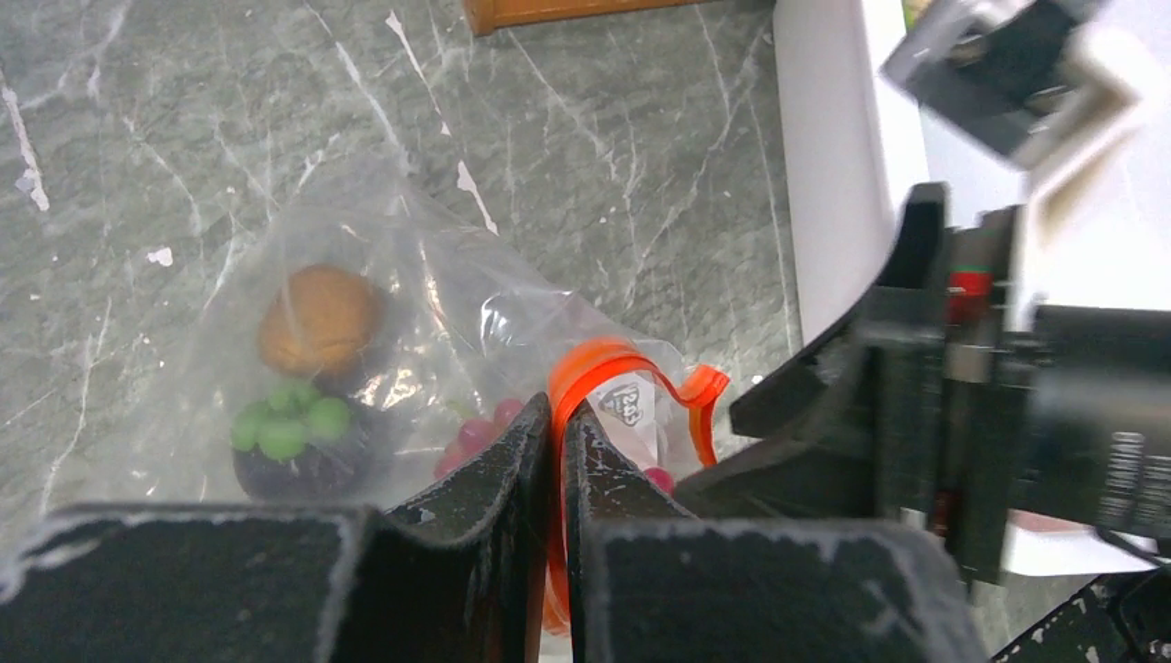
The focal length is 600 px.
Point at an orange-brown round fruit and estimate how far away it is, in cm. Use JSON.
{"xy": [319, 325], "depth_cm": 34.1}
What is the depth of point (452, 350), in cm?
35.3
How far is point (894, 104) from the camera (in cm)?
27.4
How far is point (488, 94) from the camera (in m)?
0.394
